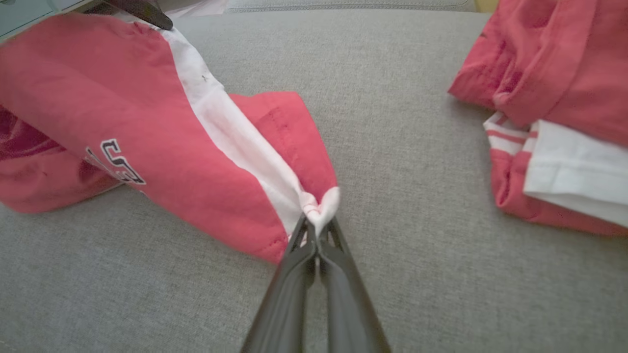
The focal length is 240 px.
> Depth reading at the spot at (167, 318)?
11.7 cm
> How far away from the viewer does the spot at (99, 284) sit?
12.8 cm
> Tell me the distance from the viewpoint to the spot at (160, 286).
12.1 cm
